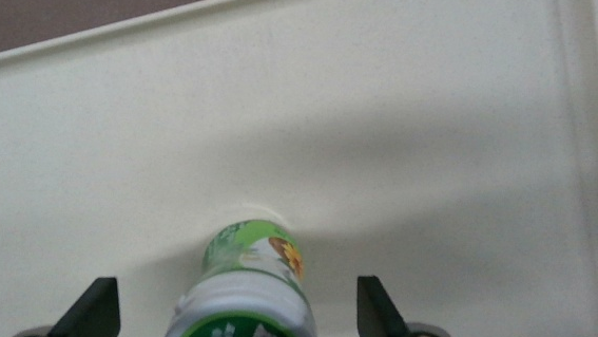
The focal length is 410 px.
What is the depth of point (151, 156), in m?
0.21
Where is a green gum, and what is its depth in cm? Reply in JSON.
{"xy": [240, 331], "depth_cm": 12.9}
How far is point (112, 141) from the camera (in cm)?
20.7
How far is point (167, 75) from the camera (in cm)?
20.3
